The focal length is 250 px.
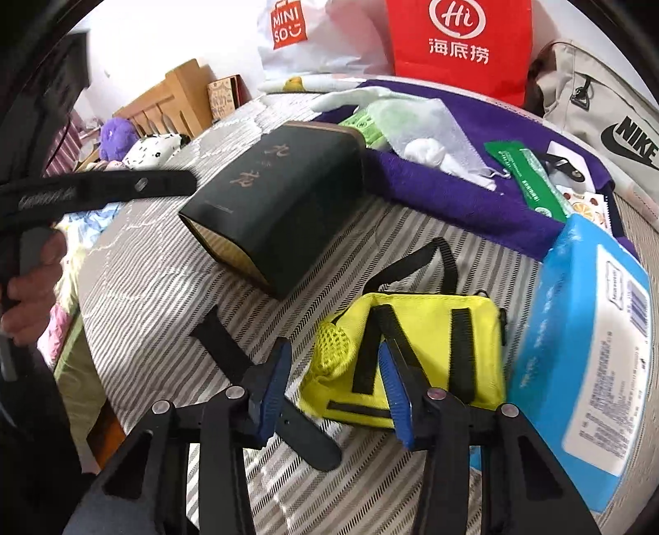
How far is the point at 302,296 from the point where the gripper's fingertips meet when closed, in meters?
0.050

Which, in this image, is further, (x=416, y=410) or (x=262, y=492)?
(x=262, y=492)

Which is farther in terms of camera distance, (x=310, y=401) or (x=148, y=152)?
(x=148, y=152)

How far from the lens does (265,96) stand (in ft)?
1.327

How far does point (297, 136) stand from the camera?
0.526ft

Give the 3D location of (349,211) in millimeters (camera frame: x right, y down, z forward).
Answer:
(11, -51, 184)

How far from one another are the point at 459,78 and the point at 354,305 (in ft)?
1.319

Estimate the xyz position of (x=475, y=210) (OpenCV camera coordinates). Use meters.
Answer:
(0.098, -0.049, 0.153)

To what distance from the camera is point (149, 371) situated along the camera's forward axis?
15.3cm

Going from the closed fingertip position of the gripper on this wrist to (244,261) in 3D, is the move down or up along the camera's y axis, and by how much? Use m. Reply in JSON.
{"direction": "up", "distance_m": 0.047}

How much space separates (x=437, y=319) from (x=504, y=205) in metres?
0.093

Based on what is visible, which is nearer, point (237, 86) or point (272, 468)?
point (272, 468)

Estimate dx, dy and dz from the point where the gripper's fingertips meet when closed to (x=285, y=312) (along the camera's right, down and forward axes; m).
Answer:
(-0.033, -0.015, 0.033)

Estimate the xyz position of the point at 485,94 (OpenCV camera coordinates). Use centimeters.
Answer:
(23.7, -29.1, 26.5)

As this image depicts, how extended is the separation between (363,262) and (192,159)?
1.078ft

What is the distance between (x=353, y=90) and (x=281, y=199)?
17.8 centimetres

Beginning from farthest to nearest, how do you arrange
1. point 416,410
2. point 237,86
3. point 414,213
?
1. point 237,86
2. point 414,213
3. point 416,410

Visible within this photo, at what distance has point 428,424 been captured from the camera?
2.54 inches

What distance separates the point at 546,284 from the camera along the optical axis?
4.74 inches

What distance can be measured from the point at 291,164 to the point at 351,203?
57mm

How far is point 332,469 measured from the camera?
4.34 inches

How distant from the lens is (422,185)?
0.541 ft

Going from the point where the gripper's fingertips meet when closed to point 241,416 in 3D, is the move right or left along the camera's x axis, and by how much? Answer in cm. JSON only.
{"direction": "left", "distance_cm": 3.1}

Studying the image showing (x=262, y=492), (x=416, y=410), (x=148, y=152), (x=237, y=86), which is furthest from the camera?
(x=148, y=152)

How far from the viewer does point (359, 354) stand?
125mm

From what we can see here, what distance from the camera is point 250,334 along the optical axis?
15.9cm

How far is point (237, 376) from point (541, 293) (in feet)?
0.665
